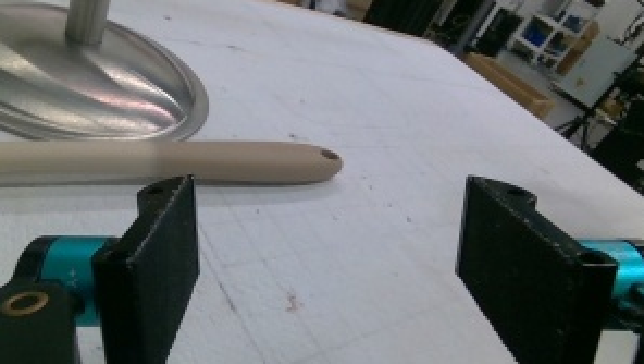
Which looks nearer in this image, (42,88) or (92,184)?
(92,184)

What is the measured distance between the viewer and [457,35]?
3.614 meters

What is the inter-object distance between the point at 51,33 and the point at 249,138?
12.4 cm

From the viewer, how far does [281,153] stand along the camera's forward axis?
0.249 meters

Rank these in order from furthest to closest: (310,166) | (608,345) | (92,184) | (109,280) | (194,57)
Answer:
(194,57) → (608,345) → (310,166) → (92,184) → (109,280)

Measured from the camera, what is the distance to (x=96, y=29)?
0.832ft

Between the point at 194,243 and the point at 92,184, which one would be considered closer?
the point at 194,243

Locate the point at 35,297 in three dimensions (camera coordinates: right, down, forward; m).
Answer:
(-0.040, 0.016, 0.062)

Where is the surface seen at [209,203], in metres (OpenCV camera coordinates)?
(-0.053, 0.010, 0.217)

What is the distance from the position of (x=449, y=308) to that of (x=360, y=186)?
0.298 ft

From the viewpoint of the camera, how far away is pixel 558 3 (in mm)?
4717

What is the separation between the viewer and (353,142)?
0.340 meters

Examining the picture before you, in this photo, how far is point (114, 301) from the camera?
6.7 cm

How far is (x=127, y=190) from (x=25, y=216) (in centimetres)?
4.3

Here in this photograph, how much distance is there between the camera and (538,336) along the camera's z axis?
0.081 metres

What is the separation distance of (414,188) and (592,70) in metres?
4.675

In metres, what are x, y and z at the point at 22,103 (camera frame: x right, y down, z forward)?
(-0.136, -0.036, 0.205)

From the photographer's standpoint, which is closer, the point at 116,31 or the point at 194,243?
the point at 194,243

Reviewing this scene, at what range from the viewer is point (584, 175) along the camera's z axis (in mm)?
557

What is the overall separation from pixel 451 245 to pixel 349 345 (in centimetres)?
12.3

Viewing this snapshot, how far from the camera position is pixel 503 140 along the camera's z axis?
0.518 m

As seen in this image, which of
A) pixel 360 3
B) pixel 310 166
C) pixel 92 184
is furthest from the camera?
pixel 360 3

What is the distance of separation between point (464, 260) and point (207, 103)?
21.4 cm
